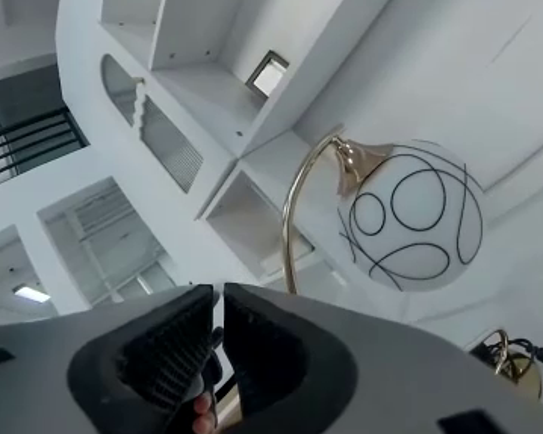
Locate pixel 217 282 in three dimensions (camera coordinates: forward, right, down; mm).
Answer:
(1443, -336, 425)

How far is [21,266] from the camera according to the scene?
5.713 ft

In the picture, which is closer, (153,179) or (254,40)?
(254,40)

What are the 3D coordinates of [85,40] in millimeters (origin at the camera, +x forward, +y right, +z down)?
(900, -1208, -1148)

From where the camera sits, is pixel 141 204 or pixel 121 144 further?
pixel 141 204

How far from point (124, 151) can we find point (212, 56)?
1.154 m

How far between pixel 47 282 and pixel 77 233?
1.202m

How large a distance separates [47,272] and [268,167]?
1.883m

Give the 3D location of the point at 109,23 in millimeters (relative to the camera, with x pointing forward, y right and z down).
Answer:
(425, -479, -584)

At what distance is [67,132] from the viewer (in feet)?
6.061

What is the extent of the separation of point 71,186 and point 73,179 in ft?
0.272

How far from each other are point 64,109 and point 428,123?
3274mm

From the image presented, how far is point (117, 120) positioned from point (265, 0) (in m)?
0.615

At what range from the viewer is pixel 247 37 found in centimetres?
49.4

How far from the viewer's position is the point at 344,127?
0.528 meters

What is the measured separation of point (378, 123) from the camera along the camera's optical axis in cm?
48.1

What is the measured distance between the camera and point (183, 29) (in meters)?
0.389

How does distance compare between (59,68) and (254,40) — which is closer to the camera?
(254,40)

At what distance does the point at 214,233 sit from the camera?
2.123 feet

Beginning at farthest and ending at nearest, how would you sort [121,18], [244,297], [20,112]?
[20,112], [121,18], [244,297]

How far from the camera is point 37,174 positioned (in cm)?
136.5

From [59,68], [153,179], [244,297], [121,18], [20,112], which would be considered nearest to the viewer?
[244,297]

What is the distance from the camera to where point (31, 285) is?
200.6cm
